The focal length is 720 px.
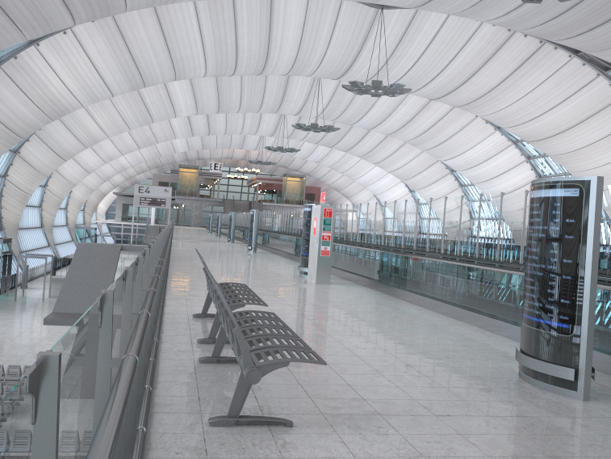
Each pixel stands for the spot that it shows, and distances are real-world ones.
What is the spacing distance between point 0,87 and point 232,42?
13.4 metres

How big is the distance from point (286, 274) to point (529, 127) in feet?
121

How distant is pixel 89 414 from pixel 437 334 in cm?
785

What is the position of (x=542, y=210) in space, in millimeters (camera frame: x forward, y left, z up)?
(6404, -2152, 172)

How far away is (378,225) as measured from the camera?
853 inches

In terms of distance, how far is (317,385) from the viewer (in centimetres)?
587

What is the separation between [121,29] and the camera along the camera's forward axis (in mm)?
40393

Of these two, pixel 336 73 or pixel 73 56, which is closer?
pixel 73 56

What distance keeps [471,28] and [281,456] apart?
42091 millimetres

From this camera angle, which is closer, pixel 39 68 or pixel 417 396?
pixel 417 396

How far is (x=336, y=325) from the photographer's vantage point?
31.6 ft

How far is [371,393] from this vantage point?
224 inches

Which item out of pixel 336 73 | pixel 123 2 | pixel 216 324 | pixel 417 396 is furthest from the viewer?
pixel 336 73

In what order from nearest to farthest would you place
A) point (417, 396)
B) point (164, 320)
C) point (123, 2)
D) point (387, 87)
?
point (417, 396) < point (164, 320) < point (123, 2) < point (387, 87)

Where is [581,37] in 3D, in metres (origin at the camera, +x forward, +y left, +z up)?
(33.65, -13.23, 9.19)

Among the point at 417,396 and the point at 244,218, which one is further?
the point at 244,218

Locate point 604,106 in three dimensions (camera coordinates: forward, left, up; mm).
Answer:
(46331, -19709, 8122)

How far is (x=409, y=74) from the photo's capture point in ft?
157

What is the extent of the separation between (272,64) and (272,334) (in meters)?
43.1

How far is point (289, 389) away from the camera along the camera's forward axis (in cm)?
567

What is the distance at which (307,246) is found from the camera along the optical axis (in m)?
18.2

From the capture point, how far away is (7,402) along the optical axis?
2.93ft

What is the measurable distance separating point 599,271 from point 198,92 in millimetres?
54061
